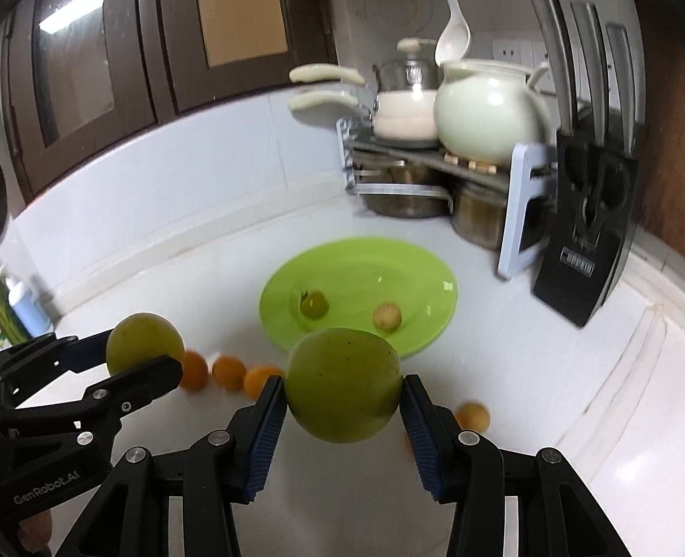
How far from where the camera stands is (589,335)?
0.768 feet

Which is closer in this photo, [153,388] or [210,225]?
[153,388]

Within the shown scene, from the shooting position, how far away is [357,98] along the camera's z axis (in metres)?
0.466

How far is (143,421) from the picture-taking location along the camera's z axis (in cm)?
22.2

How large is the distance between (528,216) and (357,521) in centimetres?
39.0

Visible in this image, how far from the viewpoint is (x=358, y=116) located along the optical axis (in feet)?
1.791

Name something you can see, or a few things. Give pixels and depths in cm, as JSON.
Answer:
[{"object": "small tan fruit", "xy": [388, 317], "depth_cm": 26.8}, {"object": "green plate", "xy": [415, 270], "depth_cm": 34.9}, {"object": "greener apple", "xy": [341, 380], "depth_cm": 9.4}, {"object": "small green tomato", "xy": [314, 306], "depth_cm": 29.9}]

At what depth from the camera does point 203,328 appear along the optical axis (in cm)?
32.9

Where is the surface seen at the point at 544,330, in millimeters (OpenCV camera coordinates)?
(213, 51, 255)

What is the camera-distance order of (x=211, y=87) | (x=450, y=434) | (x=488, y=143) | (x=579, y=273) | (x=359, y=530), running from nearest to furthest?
(x=450, y=434), (x=359, y=530), (x=579, y=273), (x=488, y=143), (x=211, y=87)

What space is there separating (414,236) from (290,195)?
0.266 metres

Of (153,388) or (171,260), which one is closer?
(153,388)

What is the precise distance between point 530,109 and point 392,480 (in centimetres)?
37.0

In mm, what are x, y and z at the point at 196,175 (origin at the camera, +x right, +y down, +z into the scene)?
(-268, -194, 476)

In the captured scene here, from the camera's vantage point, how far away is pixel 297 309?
0.324m

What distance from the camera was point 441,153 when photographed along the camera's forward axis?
1.184 feet

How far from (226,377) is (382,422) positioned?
7.41 inches

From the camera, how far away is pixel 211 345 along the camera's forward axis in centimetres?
30.2
